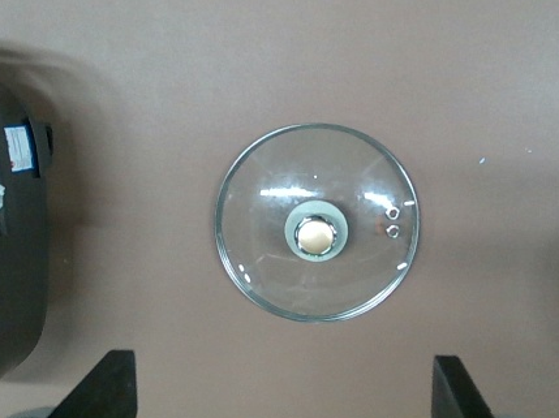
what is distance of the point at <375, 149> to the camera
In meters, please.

0.577 m

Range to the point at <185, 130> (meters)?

0.596 m

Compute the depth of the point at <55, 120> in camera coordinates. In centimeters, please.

60.9 cm

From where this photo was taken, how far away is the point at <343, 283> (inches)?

24.0 in

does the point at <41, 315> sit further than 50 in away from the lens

no

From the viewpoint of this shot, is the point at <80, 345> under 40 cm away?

no

